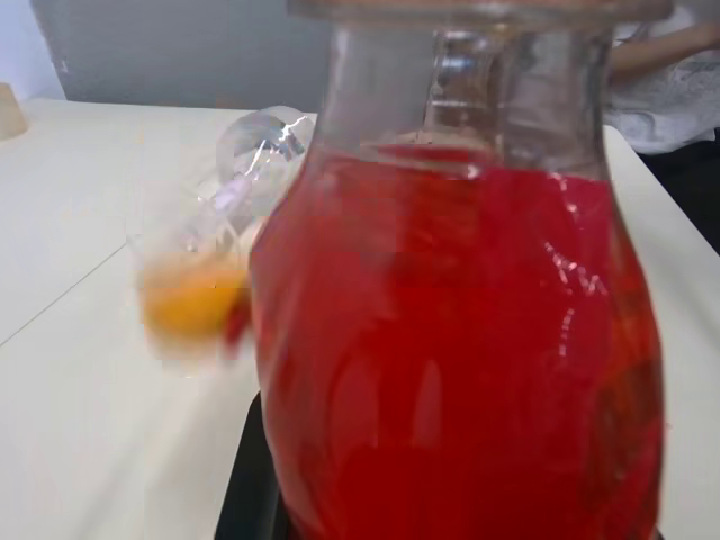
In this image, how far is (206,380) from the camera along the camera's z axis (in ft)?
0.67

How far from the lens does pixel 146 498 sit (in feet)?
0.53

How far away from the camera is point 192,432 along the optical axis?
0.18 m

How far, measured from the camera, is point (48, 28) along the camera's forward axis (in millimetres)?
604

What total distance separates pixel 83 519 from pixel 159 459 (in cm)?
3.0

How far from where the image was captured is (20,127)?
510 mm

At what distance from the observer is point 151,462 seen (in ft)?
0.56

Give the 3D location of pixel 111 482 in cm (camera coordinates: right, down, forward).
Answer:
(-9.4, 8.0, 16.6)

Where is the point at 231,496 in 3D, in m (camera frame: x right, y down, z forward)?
(-0.020, 0.034, 0.067)

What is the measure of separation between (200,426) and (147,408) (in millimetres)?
28

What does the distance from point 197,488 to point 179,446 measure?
22 mm

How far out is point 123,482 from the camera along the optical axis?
16.6 cm

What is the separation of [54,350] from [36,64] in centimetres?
60.1

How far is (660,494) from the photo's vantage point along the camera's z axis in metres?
0.16

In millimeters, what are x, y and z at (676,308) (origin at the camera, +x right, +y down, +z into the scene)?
(169, 19, 231)

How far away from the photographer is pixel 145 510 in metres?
0.16
